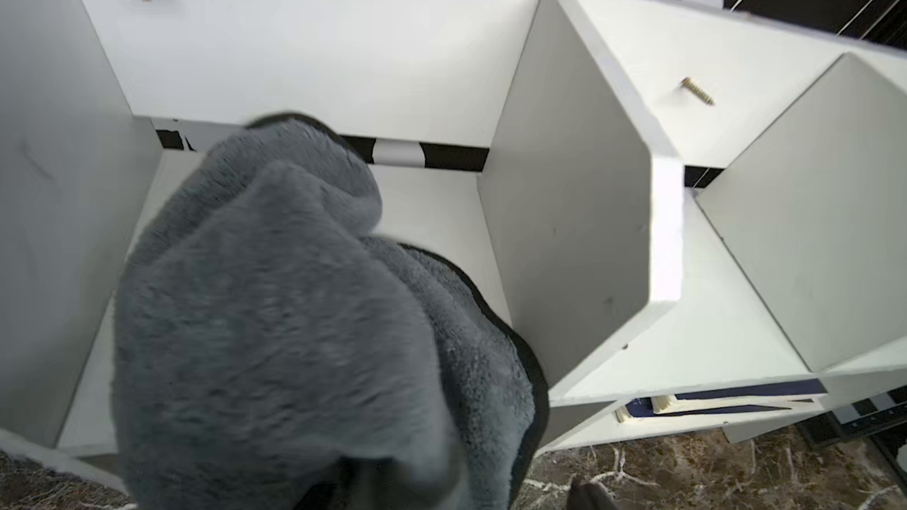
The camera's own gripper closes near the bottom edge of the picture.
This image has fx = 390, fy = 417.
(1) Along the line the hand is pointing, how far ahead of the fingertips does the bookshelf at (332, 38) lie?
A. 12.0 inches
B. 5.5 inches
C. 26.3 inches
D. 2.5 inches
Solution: B
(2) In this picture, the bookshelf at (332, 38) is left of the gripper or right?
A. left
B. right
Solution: A
